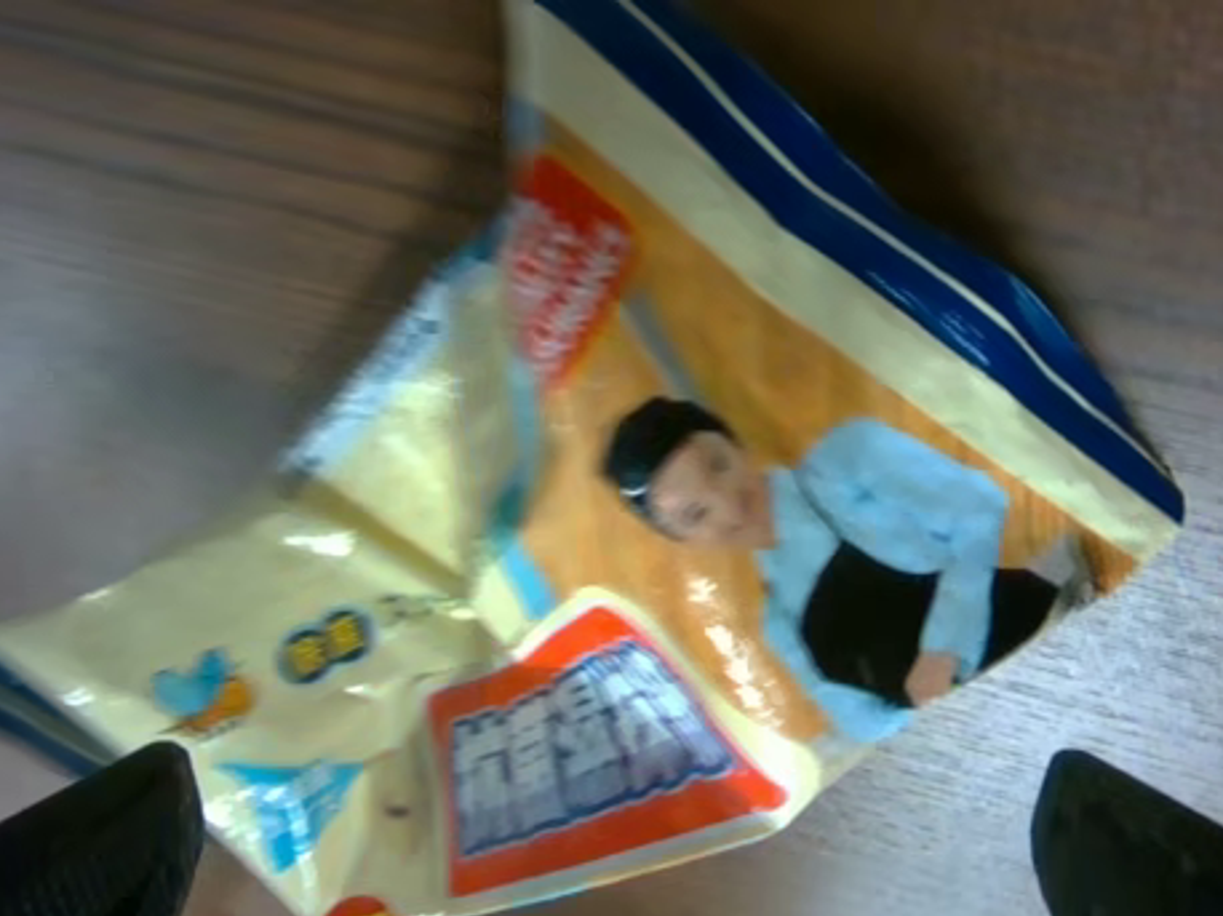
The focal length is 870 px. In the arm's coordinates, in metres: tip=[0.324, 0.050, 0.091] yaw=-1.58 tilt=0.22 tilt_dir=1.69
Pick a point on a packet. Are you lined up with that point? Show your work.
Packet: at (716, 476)
Spot straight below the gripper: (662, 623)
Gap right in the picture ≈ 0.006 m
Gap up in the picture ≈ 0.024 m
Picture right, in the arm's axes = (cos(yaw), sin(yaw)) = (cos(-1.58), sin(-1.58)) = (-0.009, -1.000)
Picture up, in the arm's axes = (-sin(yaw), cos(yaw)) = (1.000, -0.009)
Move = gap right × picture right + gap up × picture up = 0.006 × (-0.009, -1.000) + 0.024 × (1.000, -0.009) = (0.024, -0.006) m
Target = tip + move = (0.324, 0.050) + (0.024, -0.006) = (0.348, 0.044) m
Distance to move = √(0.024² + (-0.006)²) = 0.025 m
Lined up (within 0.02 m)? 0.025 ≥ 0.02, so no
